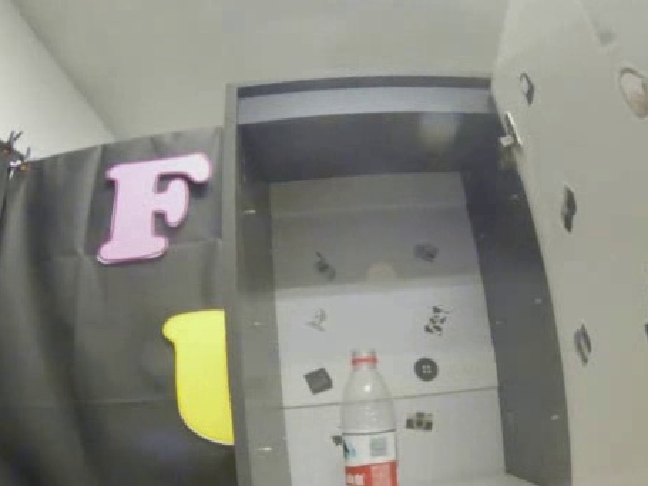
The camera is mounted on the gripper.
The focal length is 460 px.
distance from camera to pixel (x=54, y=170) ... 114.8cm
pixel (x=341, y=174) depth beyond pixel (x=502, y=147) ... 28.5cm
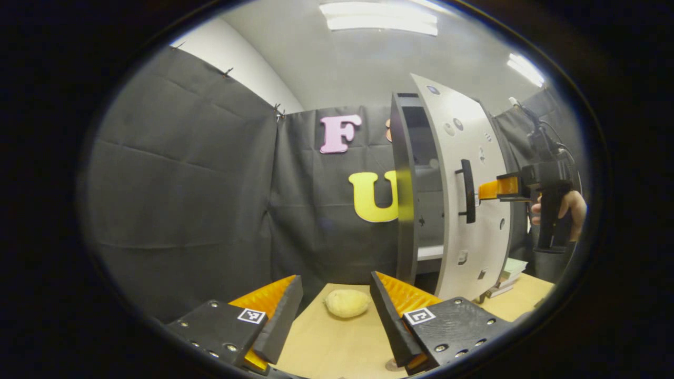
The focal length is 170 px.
distance from camera to the shelf at pixel (x=430, y=252) ... 46.4cm
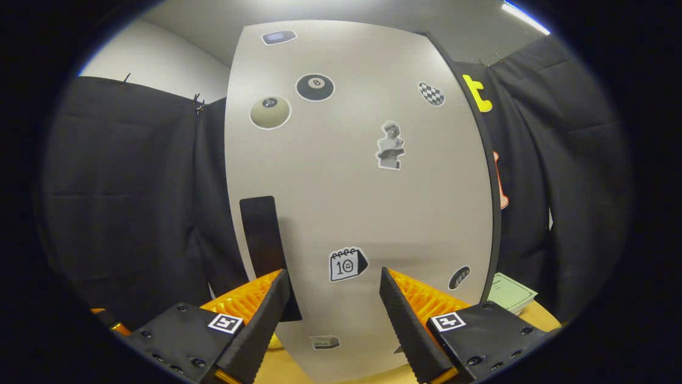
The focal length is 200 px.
distance from camera to pixel (x=432, y=273) ... 20.2cm
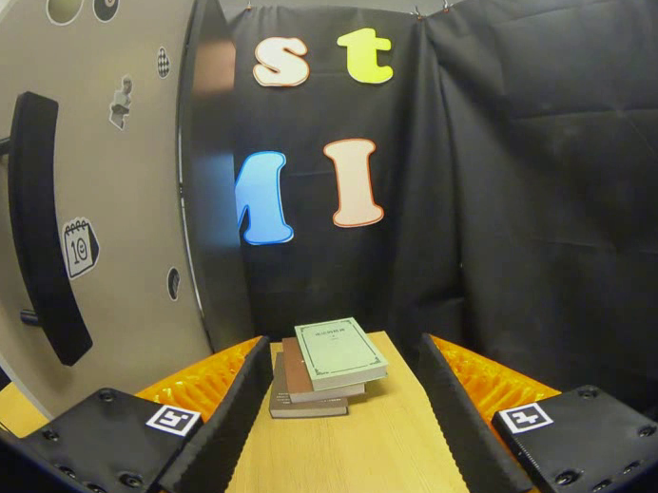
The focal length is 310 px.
distance from camera to pixel (x=388, y=56) ... 79.8cm
